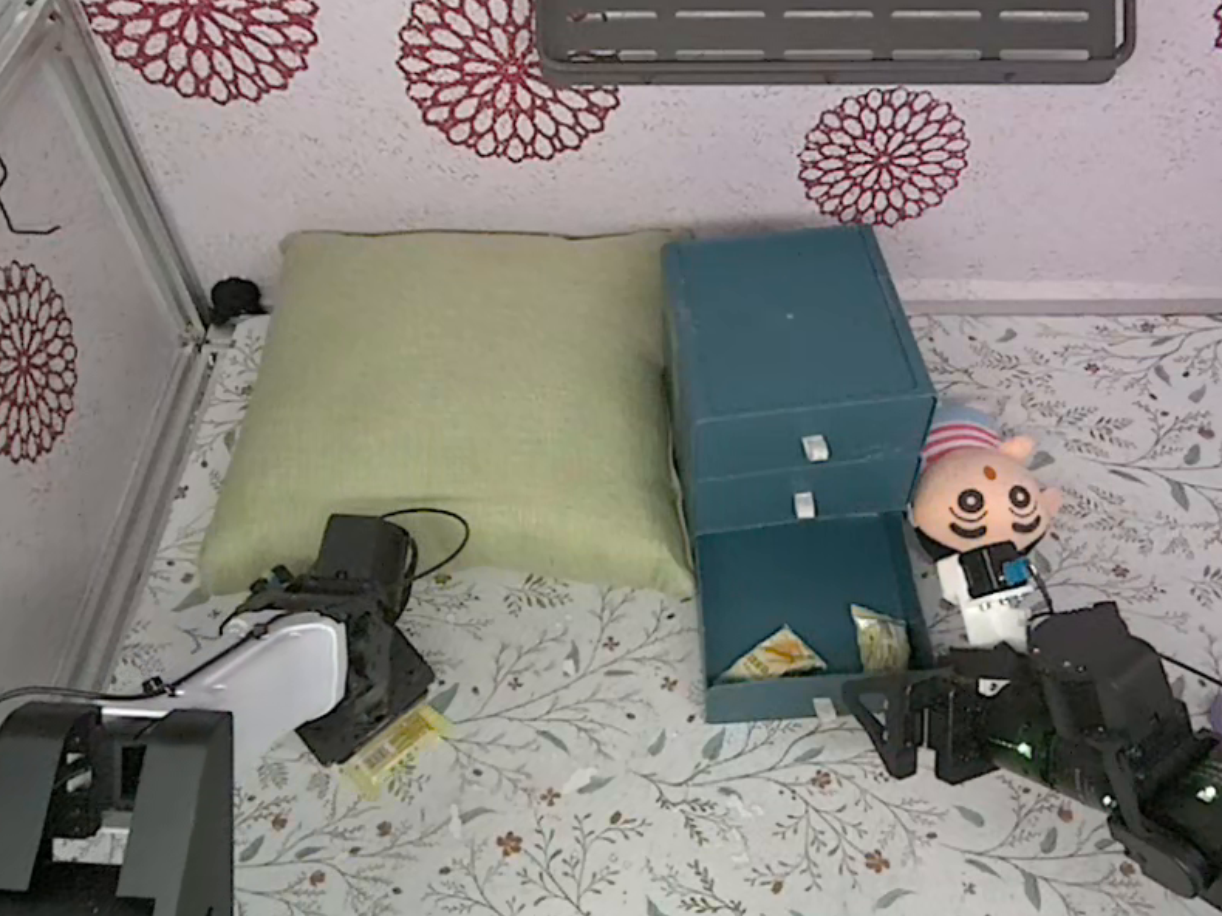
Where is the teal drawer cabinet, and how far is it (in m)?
(800, 372), 0.894 m
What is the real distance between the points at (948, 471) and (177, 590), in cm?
68.9
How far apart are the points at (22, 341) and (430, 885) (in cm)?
57.3
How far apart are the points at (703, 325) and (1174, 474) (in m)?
0.51
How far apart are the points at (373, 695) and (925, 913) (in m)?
0.43
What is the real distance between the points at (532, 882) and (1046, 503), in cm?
52.8
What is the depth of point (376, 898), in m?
0.85
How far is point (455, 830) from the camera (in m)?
0.89
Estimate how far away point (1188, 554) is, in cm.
104.8
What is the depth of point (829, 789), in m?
0.91
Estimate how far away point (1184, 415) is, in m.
1.16
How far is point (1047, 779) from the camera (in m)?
0.69
